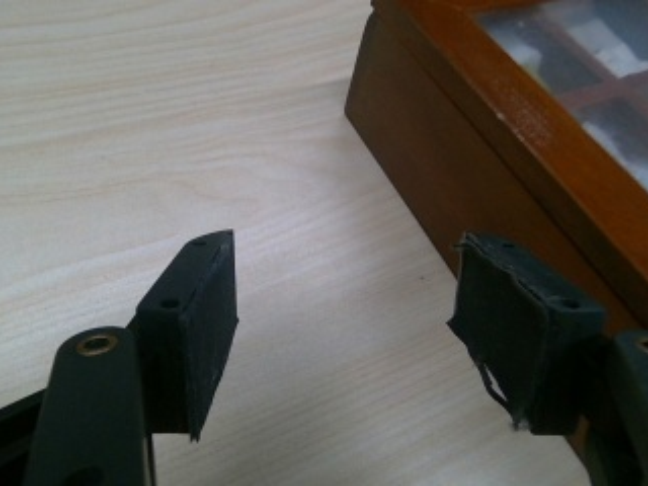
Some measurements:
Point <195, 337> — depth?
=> 7.4 centimetres from the camera.
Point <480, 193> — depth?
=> 14.3 centimetres from the camera.
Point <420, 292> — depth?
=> 16.1 centimetres from the camera.
